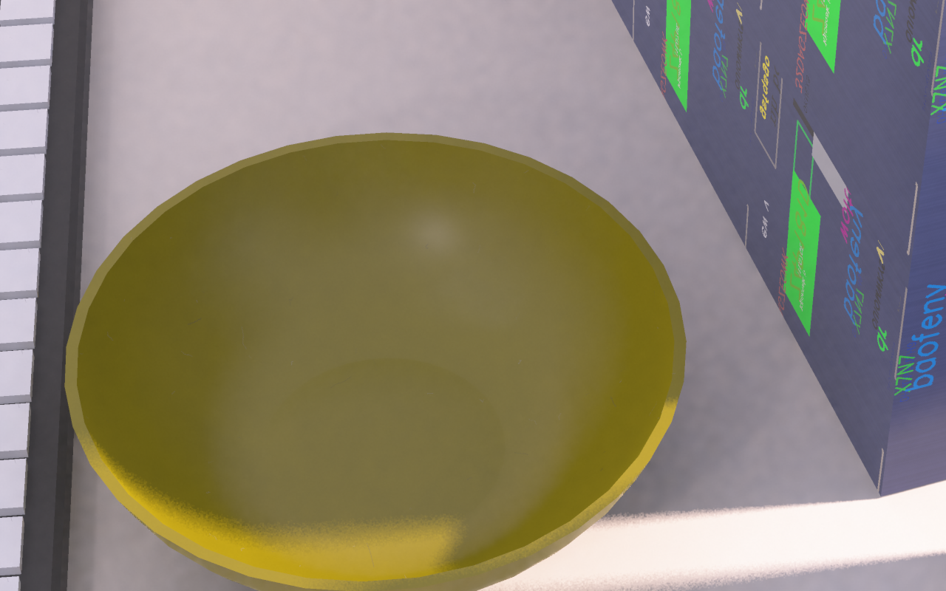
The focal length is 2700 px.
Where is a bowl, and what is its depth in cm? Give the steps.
Location: (375, 365)
Endpoints: (66, 361), (684, 361)
Span in pixels = 684 - 66 = 618 px
Real span ≈ 15.4 cm
Distance from the camera = focal length · real span / span in pixels = 2700 · 15.4 / 618 = 67.3 cm
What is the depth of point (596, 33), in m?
0.82
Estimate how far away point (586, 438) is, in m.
0.69
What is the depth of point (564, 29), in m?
0.82
